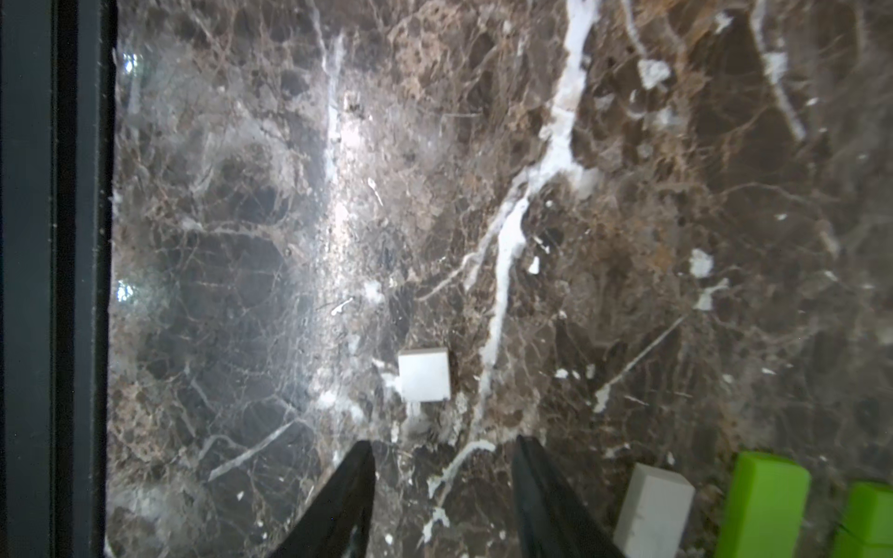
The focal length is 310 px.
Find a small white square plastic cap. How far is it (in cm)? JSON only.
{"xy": [424, 375], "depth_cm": 11.1}
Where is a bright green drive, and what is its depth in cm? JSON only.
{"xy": [763, 507], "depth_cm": 10.9}
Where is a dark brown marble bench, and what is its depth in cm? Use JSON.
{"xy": [231, 251], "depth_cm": 11.9}
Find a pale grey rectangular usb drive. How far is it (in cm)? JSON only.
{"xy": [655, 501], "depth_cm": 11.2}
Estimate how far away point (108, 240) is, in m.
0.121
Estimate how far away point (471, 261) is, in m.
0.114
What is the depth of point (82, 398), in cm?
12.6
